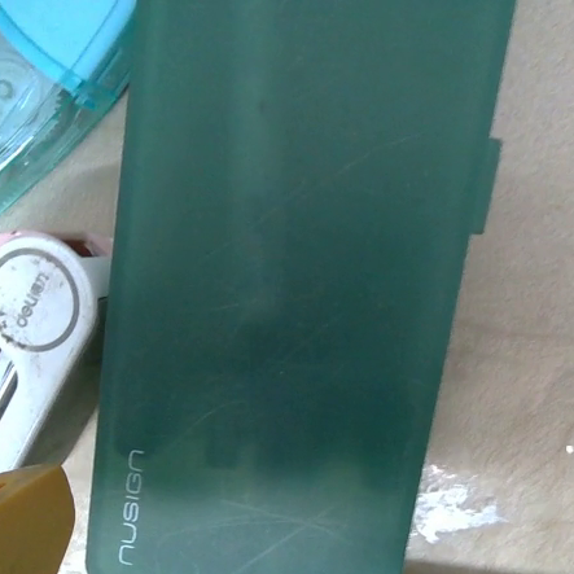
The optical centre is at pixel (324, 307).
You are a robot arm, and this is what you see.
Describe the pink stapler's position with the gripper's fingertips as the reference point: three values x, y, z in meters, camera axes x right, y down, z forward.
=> (-0.063, -0.028, 0.010)
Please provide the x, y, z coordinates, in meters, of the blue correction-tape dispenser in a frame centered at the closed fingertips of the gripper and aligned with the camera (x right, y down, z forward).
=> (-0.067, -0.077, 0.015)
